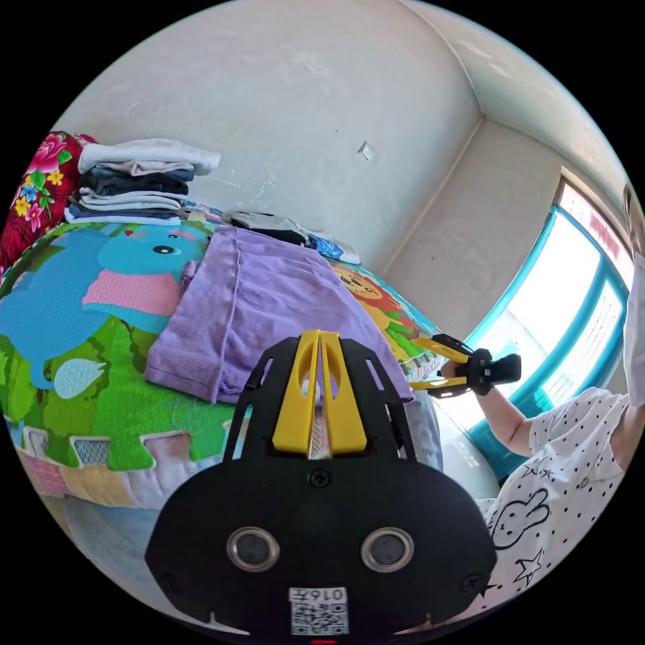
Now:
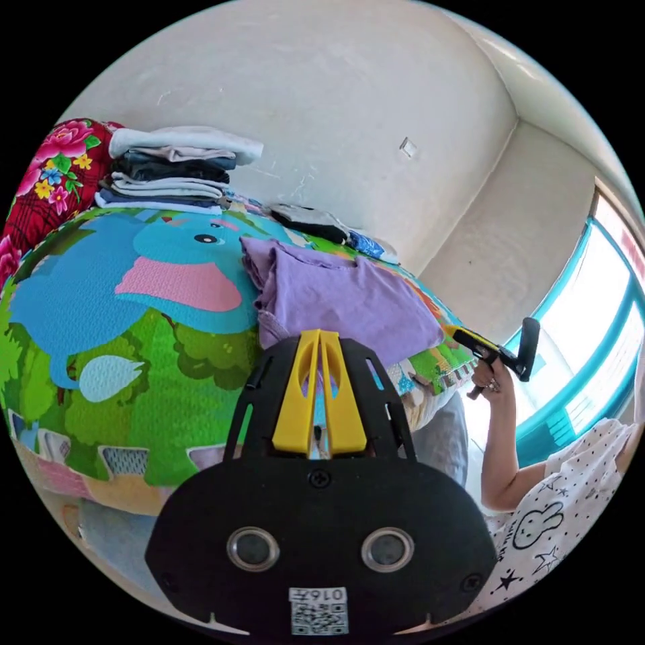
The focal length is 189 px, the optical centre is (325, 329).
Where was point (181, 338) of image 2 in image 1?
[136, 340]
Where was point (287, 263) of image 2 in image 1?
moved
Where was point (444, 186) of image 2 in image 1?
[403, 186]
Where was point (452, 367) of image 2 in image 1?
[410, 357]
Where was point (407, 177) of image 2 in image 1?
[365, 180]
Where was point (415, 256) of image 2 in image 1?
[376, 256]
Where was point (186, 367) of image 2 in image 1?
[139, 365]
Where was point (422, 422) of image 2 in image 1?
hidden
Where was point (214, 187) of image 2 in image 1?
[173, 199]
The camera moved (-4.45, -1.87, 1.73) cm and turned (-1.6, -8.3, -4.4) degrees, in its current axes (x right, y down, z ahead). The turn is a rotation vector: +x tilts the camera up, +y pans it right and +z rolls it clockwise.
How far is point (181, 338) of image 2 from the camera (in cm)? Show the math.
In image 1: (136, 340)
Lens distortion: too large to triangulate
Depth ≈ 17.8 cm
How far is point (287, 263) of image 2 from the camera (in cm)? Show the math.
In image 1: it moved, so can't triangulate
Depth ≈ 28.4 cm
